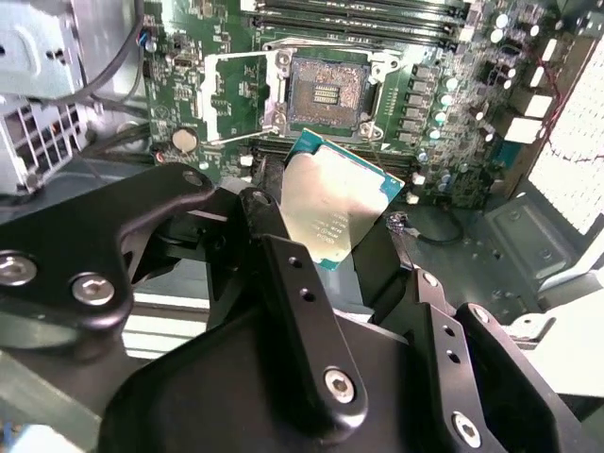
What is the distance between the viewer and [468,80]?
28.4 centimetres

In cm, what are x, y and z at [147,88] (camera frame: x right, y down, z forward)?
(-12.1, -10.8, 29.4)

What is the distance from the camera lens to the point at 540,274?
23.3cm

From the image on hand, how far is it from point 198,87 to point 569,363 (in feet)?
1.085

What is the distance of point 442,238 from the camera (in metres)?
0.312

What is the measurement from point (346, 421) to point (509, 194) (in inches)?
12.09

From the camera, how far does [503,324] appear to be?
230 millimetres

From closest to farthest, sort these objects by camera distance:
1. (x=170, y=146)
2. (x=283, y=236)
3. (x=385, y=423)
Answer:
(x=385, y=423) → (x=283, y=236) → (x=170, y=146)

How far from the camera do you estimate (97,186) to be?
323 mm

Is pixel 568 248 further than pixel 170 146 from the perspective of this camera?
No

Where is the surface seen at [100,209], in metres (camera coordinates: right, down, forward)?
(-0.042, -0.003, 0.077)

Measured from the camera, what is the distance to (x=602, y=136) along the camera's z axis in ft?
0.733

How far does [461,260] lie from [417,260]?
0.035m

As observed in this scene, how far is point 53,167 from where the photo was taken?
11.33 inches

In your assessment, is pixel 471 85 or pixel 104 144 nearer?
pixel 471 85

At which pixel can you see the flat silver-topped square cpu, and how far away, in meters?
(335, 202), 0.146 meters

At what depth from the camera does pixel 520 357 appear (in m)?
0.100

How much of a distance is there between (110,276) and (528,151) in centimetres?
31.7
